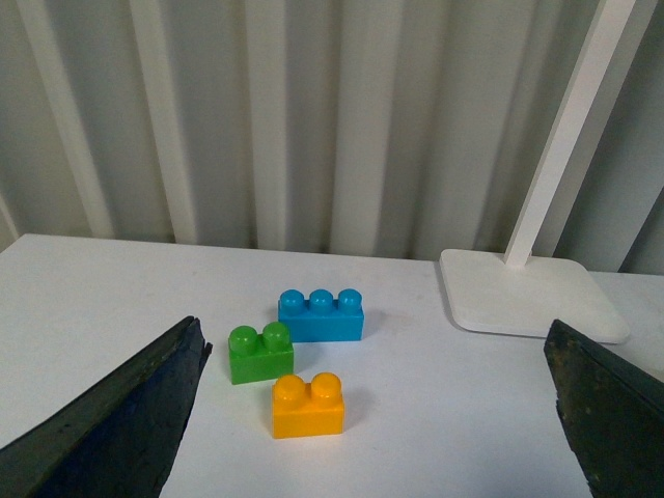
jaws-to-yellow block translation ... Left by 3 cm, down by 23 cm, forward by 17 cm
sideways move to the green brick ... Left by 8 cm
